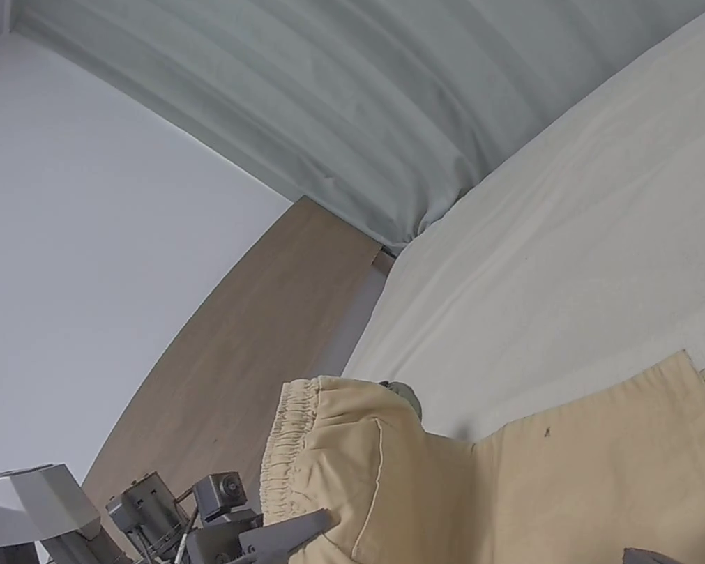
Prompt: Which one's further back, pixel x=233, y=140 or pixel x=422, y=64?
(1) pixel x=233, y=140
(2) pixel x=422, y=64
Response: 1

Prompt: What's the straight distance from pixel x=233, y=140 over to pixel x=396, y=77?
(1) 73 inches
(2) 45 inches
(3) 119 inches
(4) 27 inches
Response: 4

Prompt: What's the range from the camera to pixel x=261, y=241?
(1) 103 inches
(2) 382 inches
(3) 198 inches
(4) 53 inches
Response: 4

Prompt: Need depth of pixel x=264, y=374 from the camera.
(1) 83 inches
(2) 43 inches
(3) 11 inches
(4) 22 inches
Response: 2

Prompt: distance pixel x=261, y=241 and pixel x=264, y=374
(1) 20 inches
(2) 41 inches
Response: 1

